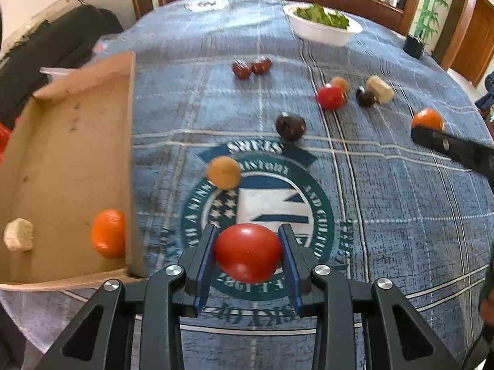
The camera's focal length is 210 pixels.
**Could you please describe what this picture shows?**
A black gripper holds a round red item above a table with a denim-patterned cover, with various small fruit-like items, a bowl of greens and an open cardboard box nearby.

**How wide does the hand have to open to take the tan fruit at (223, 172)? No need to be exact.**
roughly 1 inch

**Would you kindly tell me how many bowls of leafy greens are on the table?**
There is one bowl of leafy greens.

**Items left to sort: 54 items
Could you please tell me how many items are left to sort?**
There are 54 items left to sort.

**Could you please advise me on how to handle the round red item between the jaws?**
Grip gently, avoid squeezing

